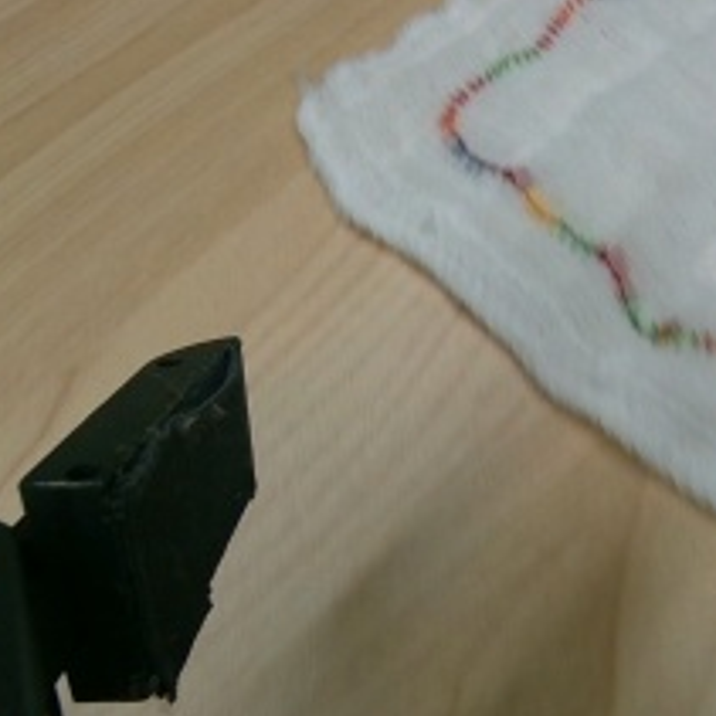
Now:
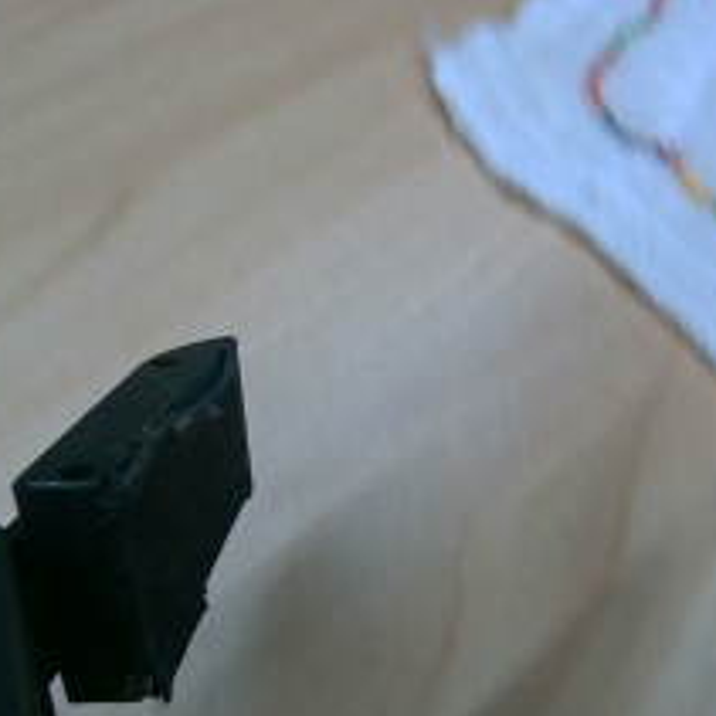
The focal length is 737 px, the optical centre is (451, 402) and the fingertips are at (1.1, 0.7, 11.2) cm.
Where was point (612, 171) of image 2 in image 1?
[454, 198]
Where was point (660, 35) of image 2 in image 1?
[543, 62]
